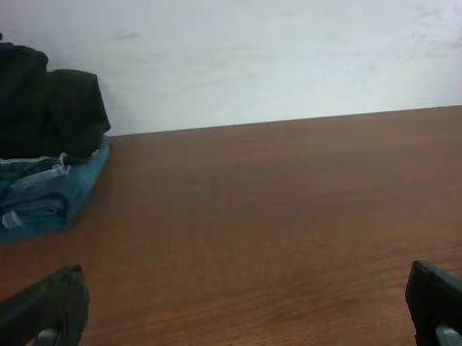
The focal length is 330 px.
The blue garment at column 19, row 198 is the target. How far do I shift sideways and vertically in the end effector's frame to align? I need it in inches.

10 inches left and 5 inches down.

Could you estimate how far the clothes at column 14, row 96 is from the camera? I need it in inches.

Roughly 14 inches.

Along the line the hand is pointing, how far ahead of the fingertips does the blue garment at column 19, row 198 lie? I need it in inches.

Roughly 9 inches.

